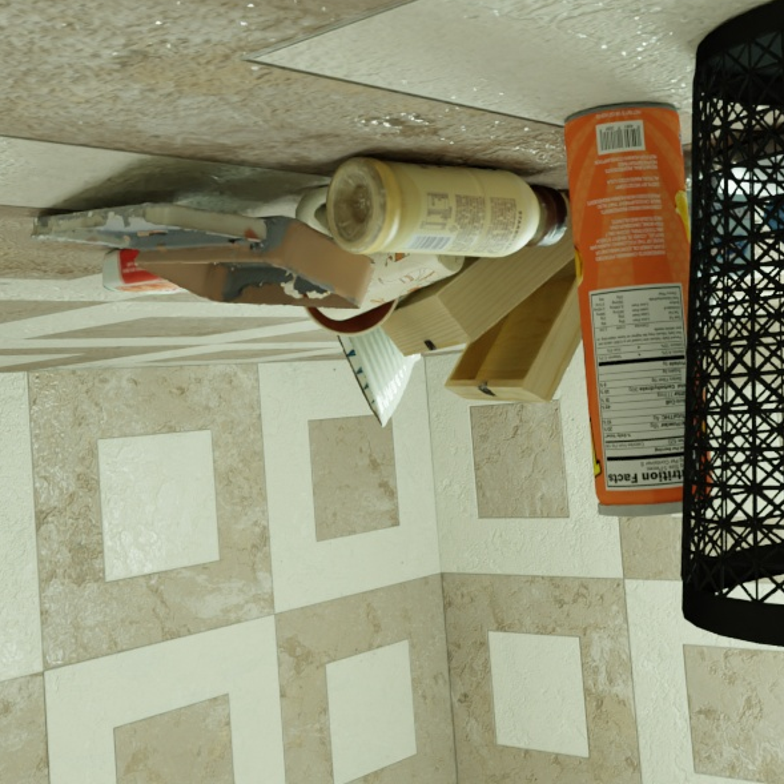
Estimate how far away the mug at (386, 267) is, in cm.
83.7
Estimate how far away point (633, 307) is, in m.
0.62
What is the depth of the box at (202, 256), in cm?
77.8
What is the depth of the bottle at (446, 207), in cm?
75.5
